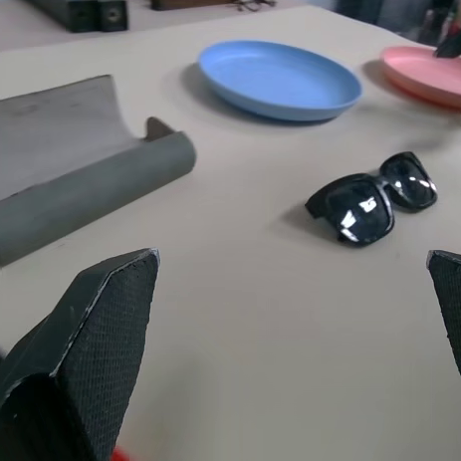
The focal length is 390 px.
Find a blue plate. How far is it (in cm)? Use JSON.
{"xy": [280, 82], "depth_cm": 45.6}
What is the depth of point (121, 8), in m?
0.52
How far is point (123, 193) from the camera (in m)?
0.25
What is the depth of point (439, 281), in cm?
9.8
